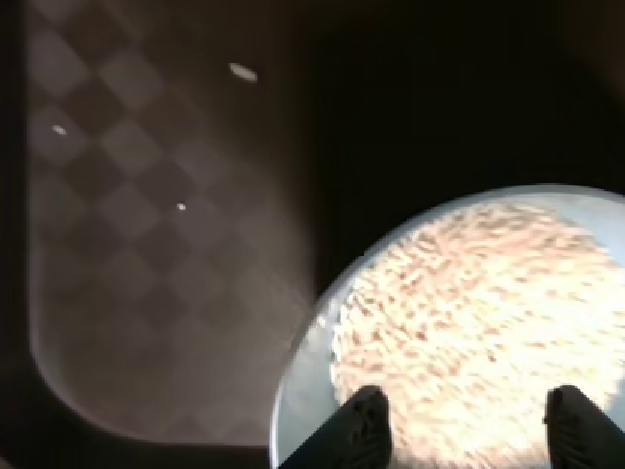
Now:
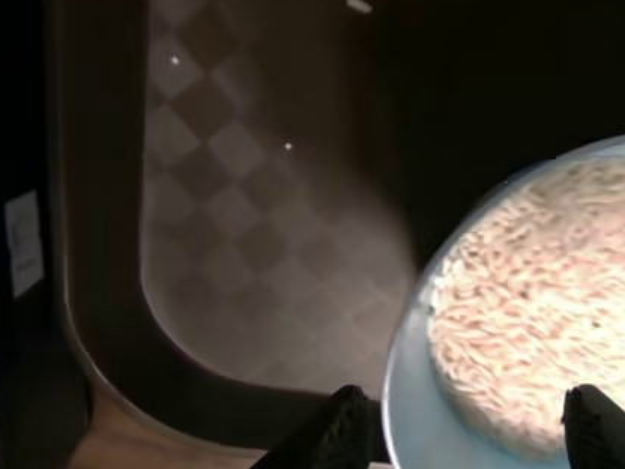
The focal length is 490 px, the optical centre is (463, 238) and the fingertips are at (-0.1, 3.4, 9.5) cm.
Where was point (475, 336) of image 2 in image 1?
[377, 378]
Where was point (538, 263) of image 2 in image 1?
[432, 306]
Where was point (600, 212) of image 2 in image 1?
[487, 254]
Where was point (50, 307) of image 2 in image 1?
out of view
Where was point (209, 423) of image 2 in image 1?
out of view
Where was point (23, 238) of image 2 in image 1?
out of view
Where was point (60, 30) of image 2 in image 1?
out of view
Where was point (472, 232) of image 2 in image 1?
[366, 279]
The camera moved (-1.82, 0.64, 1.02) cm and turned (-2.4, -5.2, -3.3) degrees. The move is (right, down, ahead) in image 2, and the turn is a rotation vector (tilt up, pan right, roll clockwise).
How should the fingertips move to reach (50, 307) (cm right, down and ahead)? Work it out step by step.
Same point in image 1: out of view, so can't triangulate
Depth by eye ≈ 12.1 cm
Right of the camera ≈ -10.4 cm
Down from the camera ≈ 1.7 cm
Offset = (right, down, depth) - fingertips = (-10.4, 1.7, 12.1) - (-0.1, 3.4, 9.5) = (-10.3, -1.7, 2.6) cm
Would closing now pinch that exact spot? no
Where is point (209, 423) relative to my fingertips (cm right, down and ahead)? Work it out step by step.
Same point in image 1: out of view, so can't triangulate
Depth by eye ≈ 14.5 cm
Right of the camera = (x - centre x) · depth / focal length = (209 - 463) · 14.5 / 490 = -7.5 cm
Down from the camera = (y - centre y) · depth / focal length = (423 - 238) · 14.5 / 490 = 5.5 cm
Offset = (right, down, depth) - fingertips = (-7.5, 5.5, 14.5) - (-0.1, 3.4, 9.5) = (-7.4, 2.1, 5.0) cm
Would closing now pinch that exact spot? no
